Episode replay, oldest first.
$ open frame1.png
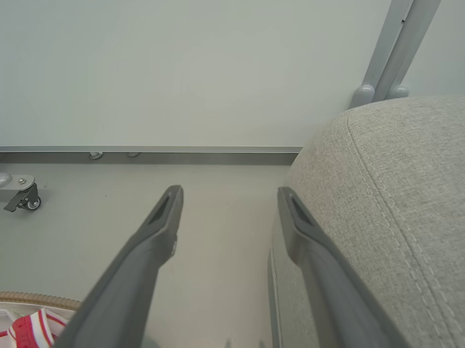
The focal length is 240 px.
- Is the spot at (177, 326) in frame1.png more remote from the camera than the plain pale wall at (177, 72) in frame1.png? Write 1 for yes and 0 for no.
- 0
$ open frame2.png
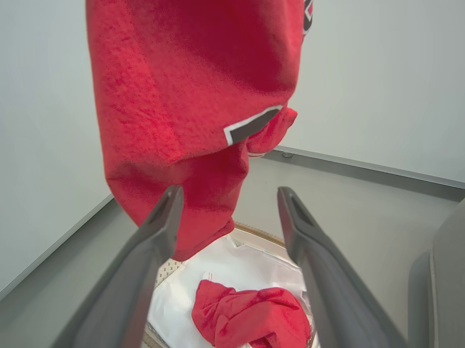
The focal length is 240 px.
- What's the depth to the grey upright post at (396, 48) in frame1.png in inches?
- 16.8 inches
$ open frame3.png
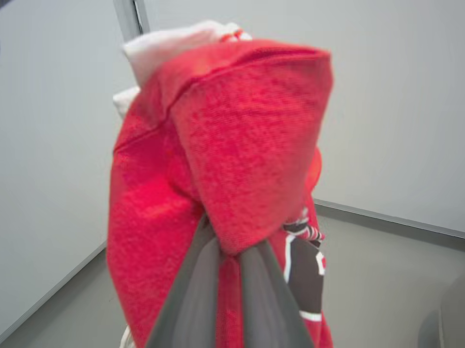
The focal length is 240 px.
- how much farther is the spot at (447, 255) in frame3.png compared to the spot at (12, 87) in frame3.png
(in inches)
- 8.8 inches
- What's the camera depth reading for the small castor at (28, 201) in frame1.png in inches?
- 20.1 inches
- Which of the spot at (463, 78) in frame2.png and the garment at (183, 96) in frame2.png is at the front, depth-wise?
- the garment at (183, 96) in frame2.png
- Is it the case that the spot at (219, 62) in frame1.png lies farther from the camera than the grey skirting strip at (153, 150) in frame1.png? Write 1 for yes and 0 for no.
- 0
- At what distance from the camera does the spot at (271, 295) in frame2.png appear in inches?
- 13.5 inches
